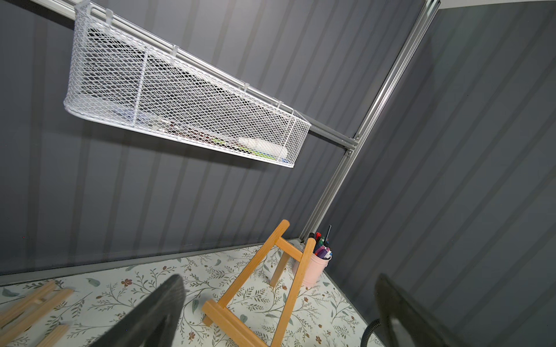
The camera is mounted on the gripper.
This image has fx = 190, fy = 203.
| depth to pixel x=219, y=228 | 61.4 centimeters. |
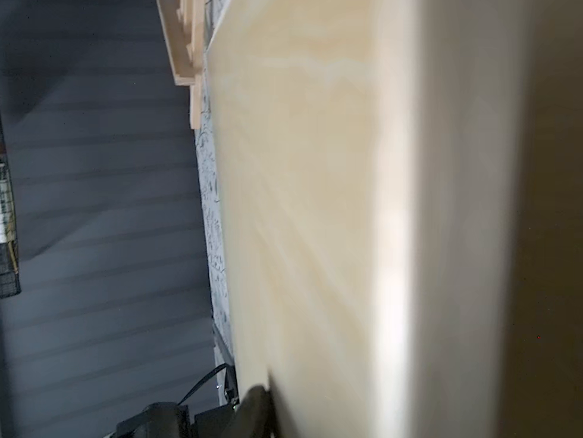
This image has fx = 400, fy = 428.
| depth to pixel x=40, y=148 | 71.5 centimeters. |
